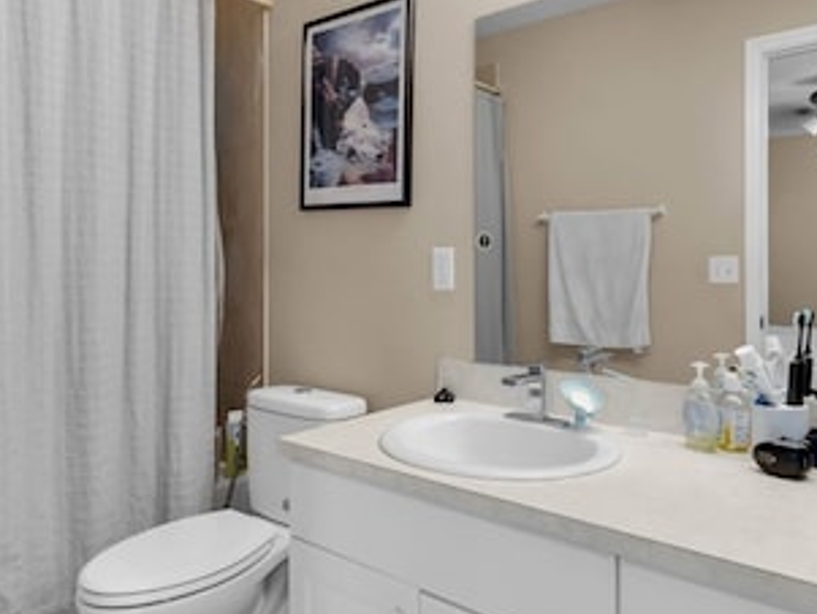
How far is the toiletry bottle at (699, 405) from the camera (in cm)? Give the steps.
Edges: (697, 361), (703, 451)
True span ≈ 17.0 cm
Apparent span = √((703 − 697)² + (451 − 361)²) = 90 px
Focal length ≈ 650 px
Distance from the camera = focal length × true span ÷ apparent span = 650 × 17.0 ÷ 90 = 122.8 cm
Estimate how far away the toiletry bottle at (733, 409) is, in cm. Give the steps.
Edges: (734, 369), (734, 452)
True span ≈ 15.3 cm
Apparent span = 452 − 369 = 83 px
Distance from the camera = focal length × true span ÷ apparent span = 650 × 15.3 ÷ 83 = 119.8 cm
